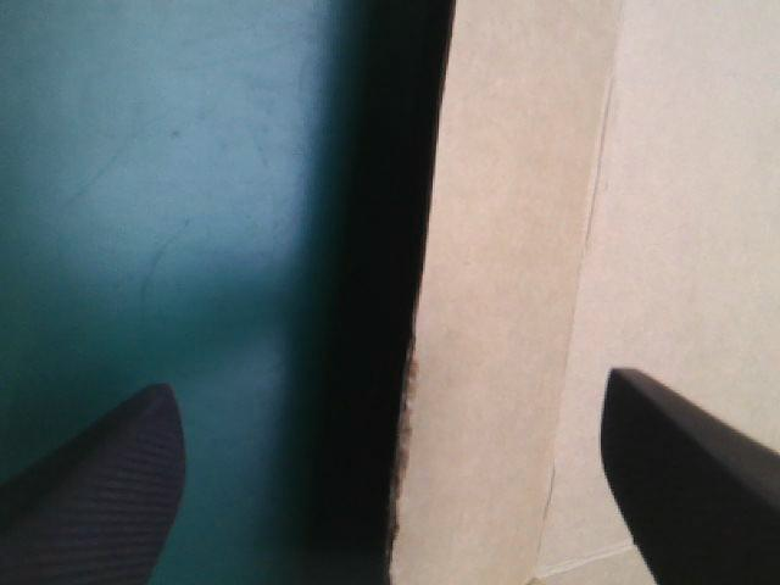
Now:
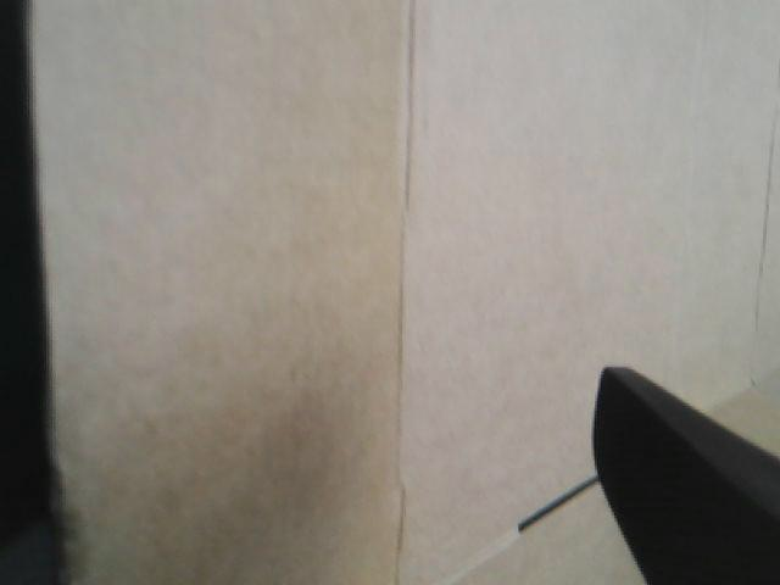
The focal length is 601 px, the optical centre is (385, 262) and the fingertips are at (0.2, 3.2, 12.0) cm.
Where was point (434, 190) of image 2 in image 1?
[602, 238]
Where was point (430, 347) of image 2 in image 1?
[587, 360]
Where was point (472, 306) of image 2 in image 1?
[622, 334]
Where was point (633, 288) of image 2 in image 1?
[750, 356]
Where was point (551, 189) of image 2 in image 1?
[688, 255]
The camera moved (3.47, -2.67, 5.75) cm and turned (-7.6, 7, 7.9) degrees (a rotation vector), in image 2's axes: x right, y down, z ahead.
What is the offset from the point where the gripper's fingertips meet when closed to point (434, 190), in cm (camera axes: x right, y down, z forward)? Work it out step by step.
Match in image 1: (602, 238)
Lens distortion: small
With the camera's turn undone = (602, 238) rotated by (7.6, -7, -7.9) degrees = (515, 135)
Disparity in x = 515 - 434 = 81 px
Pixels from centre = 515 - 385 = 130 px
Depth = (focal length * move right - pixels from centre * move ahead) / disparity = (601 * 3.47 - 130 * 5.75) / 81 = (2085.47 - 747.5) / 81 = 1337.97 / 81 = 16.5 cm
Right of the camera = (x - centre x) * depth / focal length = (434 - 385) * 16.5 / 601 = 1.3 cm
Down from the camera = (y - centre y) * depth / focal length = (190 - 262) * 16.5 / 601 = -2.0 cm
From the fingertips = (right, down, depth) - fingertips = (1.3, -2.0, 16.5) - (0.2, 3.2, 12.0) = (1.1, -5.2, 4.5) cm
Is that point where the fingertips would close? no
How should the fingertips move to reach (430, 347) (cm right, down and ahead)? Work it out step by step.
Match in image 1: (587, 360)
Lens distortion: small
With the camera's turn undone = (587, 360) rotated by (7.6, -7, -7.9) degrees = (512, 255)
Disparity in y = 255 - 347 = -92 px
Pixels from centre = 255 - 262 = -7 px
Depth = (focal length * move down - pixels from centre * move ahead) / disparity = (601 * (-2.67) - (-7) * 5.75) / (-92) = (-1604.67 - (-40.25)) / (-92) = -1564.42 / (-92) = 17.0 cm
Right of the camera = (x - centre x) * depth / focal length = (430 - 385) * 17.0 / 601 = 1.3 cm
Down from the camera = (y - centre y) * depth / focal length = (347 - 262) * 17.0 / 601 = 2.4 cm
From the fingertips = (right, down, depth) - fingertips = (1.3, 2.4, 17.0) - (0.2, 3.2, 12.0) = (1.1, -0.8, 5.0) cm
Is that point where the fingertips would close? no
